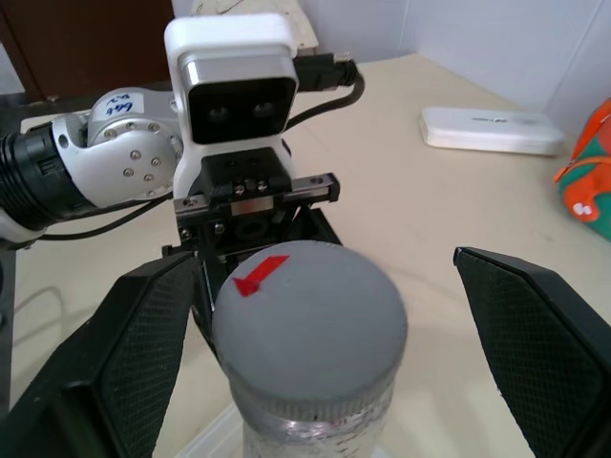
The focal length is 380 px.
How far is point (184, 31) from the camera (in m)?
0.117
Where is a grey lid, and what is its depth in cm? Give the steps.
Position in the image: (310, 345)
Edge pixels: (213, 330), (406, 330)
Apparent size = 406 - 213 = 193 px
Physical size ≈ 4.2 cm
Distance from the camera = focal length × physical size / apparent size = 380 × 4.2 / 193 = 8.3 cm
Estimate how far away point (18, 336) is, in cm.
31.7
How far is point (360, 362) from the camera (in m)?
0.077
